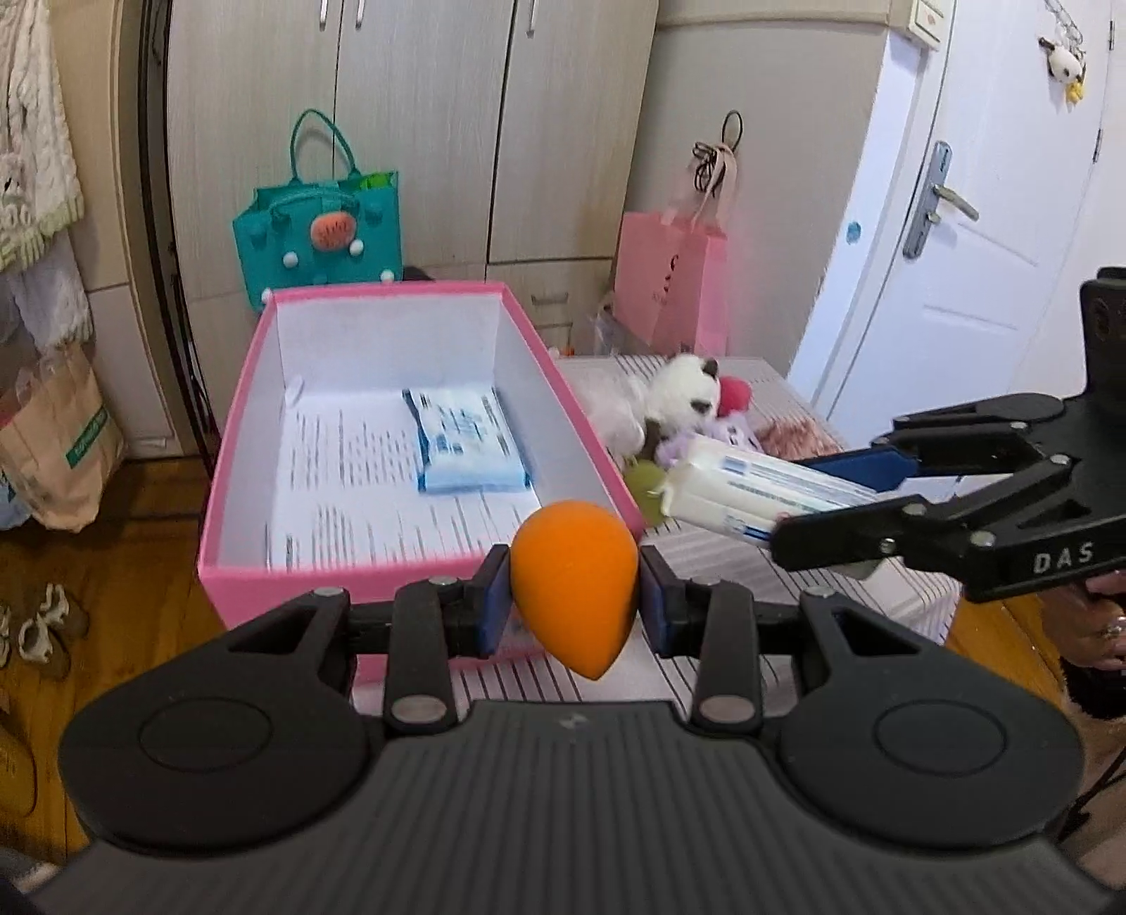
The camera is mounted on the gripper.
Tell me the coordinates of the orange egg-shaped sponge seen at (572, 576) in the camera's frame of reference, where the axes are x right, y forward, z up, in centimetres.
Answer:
(0.1, 13.1, -3.6)
